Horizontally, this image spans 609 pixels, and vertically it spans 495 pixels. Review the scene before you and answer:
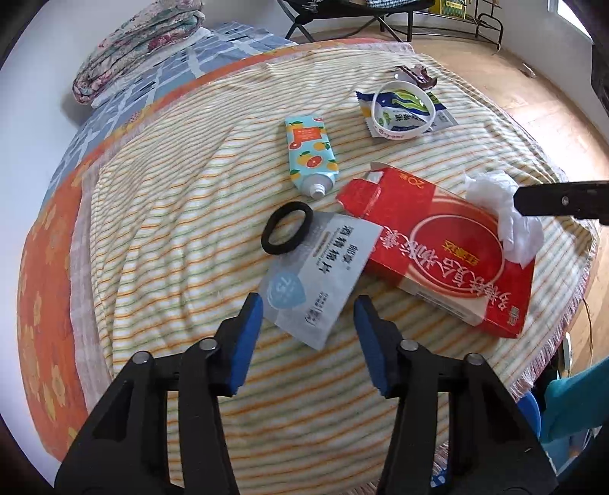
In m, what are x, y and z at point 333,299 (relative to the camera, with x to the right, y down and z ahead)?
(0.014, 0.031, 0.120)

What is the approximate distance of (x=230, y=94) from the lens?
26.4 cm

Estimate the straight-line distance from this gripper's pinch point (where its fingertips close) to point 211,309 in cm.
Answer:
6.6

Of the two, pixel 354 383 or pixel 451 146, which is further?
pixel 451 146

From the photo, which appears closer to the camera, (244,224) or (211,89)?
(244,224)

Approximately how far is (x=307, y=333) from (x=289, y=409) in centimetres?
5.2

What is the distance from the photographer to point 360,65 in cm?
27.1

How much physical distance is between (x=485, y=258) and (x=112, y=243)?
1.049 feet

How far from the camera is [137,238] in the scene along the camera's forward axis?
0.578ft

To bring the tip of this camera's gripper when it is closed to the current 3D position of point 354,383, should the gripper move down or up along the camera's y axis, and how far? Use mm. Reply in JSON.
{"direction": "down", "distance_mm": 49}

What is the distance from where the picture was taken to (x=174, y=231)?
0.173m

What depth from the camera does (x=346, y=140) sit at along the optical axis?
19.6 cm

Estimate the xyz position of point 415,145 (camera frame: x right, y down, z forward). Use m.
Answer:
(0.102, -0.089, 0.190)

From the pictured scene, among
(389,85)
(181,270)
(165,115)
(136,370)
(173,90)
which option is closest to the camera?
(136,370)

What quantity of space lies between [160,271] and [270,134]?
6.27 inches

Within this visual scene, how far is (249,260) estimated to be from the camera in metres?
0.157

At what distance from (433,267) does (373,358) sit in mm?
71

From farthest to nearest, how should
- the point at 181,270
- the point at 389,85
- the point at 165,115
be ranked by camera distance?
1. the point at 165,115
2. the point at 389,85
3. the point at 181,270

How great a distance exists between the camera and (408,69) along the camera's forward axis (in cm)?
23.0

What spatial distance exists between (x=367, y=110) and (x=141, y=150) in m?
0.280

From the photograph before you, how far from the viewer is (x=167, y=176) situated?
20.5 cm

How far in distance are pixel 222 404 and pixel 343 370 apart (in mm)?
80

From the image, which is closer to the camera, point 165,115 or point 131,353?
point 131,353

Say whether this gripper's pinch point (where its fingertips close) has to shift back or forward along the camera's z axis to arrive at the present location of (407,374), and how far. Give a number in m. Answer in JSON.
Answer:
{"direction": "back", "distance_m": 0.070}

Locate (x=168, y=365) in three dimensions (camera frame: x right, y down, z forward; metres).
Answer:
(-0.048, 0.044, 0.064)

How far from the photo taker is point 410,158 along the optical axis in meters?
0.182

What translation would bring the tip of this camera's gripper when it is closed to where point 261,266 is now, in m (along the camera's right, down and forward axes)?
(-0.029, -0.017, 0.024)
